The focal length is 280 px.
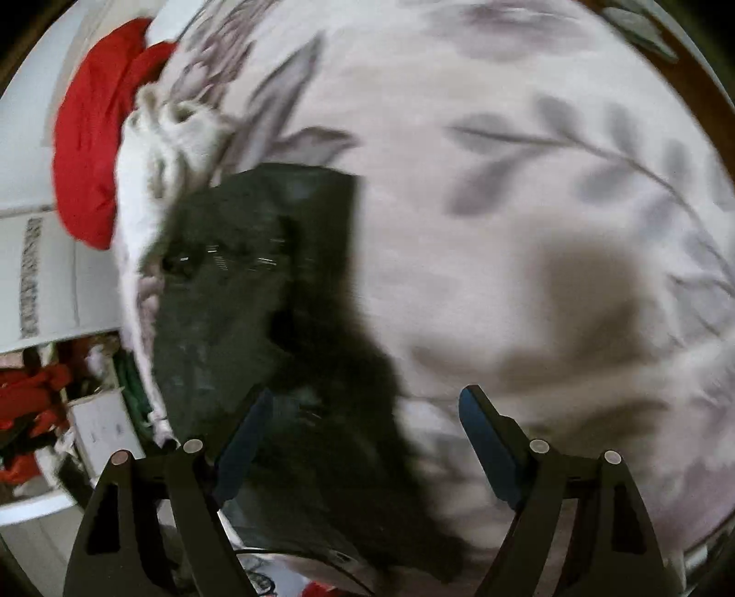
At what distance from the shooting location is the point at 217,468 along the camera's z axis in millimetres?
64

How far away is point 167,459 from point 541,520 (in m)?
0.10

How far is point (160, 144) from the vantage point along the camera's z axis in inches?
13.88

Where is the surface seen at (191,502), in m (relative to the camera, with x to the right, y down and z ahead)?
(-0.042, 0.046, 0.047)

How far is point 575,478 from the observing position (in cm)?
5.4

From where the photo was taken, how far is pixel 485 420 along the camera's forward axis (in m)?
0.09

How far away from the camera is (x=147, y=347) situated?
1.405 feet

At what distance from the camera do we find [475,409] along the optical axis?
0.09 meters

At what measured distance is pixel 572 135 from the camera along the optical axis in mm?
120

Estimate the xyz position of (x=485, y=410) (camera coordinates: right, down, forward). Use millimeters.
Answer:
(41, 36, 90)

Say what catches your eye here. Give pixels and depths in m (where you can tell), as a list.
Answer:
- white knitted blanket (156, 152): 0.353 m
- patterned cover (528, 206)

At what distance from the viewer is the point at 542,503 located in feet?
0.15
